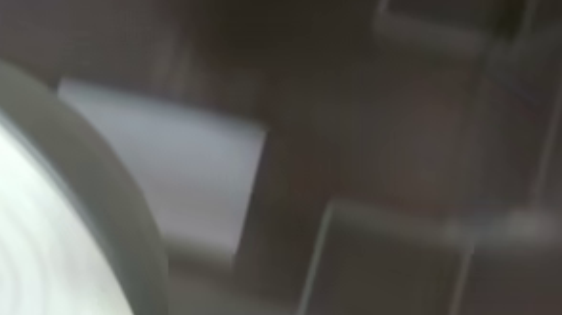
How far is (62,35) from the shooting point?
351mm

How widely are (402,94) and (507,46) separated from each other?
0.194ft

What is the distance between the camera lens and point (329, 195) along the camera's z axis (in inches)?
13.61

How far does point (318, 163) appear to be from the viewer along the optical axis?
34.7cm

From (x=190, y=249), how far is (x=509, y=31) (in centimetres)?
20.6

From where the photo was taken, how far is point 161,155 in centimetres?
34.5

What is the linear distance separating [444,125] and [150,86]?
0.528ft

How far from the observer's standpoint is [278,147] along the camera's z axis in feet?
1.139

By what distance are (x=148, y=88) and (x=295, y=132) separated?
86 millimetres

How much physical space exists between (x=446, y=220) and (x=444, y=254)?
18mm

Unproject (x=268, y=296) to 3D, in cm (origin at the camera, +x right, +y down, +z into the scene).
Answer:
(-0.8, 7.6, 34.0)

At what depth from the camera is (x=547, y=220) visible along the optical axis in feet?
1.141

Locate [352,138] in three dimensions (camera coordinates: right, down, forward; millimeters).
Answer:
(37, -10, 349)

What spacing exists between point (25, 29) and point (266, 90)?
0.486 ft

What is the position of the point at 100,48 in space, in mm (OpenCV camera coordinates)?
(-105, -64, 351)

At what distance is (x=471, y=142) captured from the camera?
350mm

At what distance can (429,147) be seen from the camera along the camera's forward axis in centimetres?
34.9

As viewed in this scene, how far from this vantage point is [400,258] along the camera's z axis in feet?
1.127
